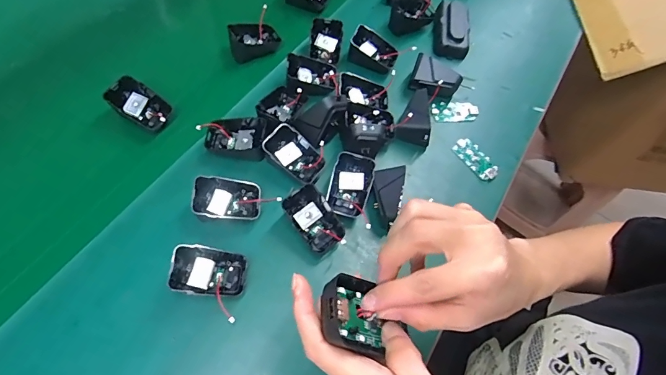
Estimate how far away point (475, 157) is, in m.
0.489
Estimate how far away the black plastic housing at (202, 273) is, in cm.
37.3
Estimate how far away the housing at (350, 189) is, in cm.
43.2
